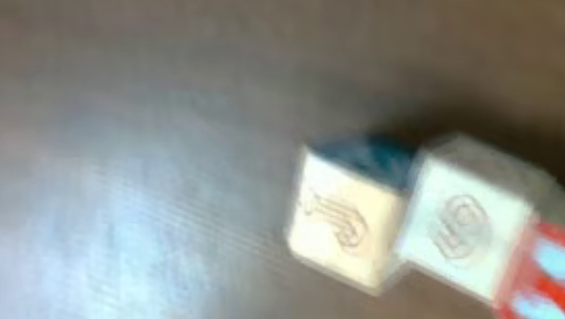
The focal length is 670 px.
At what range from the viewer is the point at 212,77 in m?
0.238

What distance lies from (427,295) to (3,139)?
19.1 centimetres

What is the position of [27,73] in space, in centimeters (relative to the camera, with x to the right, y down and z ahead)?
(-9.6, -3.3, 28.6)

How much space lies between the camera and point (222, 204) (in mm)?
246

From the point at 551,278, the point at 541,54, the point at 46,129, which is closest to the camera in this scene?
the point at 551,278

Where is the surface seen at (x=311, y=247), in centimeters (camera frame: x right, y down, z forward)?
(0.9, 2.6, 19.6)

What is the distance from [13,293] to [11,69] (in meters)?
0.099

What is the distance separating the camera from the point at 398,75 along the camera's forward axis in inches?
7.87

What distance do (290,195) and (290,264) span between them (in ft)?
0.080

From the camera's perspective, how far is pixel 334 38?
0.688 feet

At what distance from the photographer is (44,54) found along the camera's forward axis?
11.00 inches

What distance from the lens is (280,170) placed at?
23.0 centimetres

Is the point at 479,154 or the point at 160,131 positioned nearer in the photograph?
the point at 479,154

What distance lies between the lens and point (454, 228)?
6.53 inches

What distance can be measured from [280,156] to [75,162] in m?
0.095

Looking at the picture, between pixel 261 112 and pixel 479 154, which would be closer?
pixel 479 154

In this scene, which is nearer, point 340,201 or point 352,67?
point 340,201

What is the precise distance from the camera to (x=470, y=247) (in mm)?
164

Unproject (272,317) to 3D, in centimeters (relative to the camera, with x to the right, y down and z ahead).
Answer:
(-0.3, 5.7, 24.4)

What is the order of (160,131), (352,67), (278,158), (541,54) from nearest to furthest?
1. (541,54)
2. (352,67)
3. (278,158)
4. (160,131)

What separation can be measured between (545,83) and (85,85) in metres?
0.172

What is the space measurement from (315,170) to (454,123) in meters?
0.043

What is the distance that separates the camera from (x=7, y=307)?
0.325m
